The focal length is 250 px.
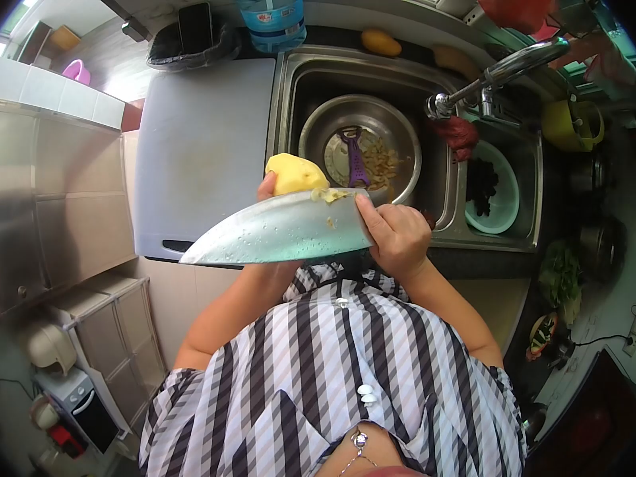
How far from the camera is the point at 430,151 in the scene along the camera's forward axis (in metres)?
0.615

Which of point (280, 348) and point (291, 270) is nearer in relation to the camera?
point (280, 348)

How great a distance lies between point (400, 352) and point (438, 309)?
15.9 centimetres

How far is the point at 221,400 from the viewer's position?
0.540 feet

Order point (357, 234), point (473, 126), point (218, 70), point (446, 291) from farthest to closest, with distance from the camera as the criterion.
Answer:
point (473, 126) → point (218, 70) → point (446, 291) → point (357, 234)

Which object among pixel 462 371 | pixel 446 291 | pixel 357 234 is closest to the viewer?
pixel 462 371

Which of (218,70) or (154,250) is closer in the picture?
(218,70)

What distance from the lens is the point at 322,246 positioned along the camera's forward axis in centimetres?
25.4

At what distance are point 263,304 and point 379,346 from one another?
0.156m

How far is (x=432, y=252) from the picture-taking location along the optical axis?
0.526 meters

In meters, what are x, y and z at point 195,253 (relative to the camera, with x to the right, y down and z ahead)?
(-0.105, 0.013, 0.191)

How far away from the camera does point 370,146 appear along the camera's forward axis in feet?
2.268

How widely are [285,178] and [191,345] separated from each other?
268 mm

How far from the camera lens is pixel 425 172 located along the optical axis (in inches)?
25.88

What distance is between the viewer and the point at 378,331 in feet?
0.703

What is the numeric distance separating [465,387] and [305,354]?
0.155 meters

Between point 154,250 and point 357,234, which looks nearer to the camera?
point 357,234

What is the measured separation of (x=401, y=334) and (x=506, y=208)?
71.0 cm

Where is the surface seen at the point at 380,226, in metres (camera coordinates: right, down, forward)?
(0.074, -0.014, 0.280)

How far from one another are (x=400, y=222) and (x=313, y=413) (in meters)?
0.226

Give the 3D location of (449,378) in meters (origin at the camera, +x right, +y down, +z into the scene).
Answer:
(0.120, 0.127, 0.172)

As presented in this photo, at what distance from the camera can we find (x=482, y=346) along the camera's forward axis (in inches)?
10.90

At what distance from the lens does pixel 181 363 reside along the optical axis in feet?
0.871
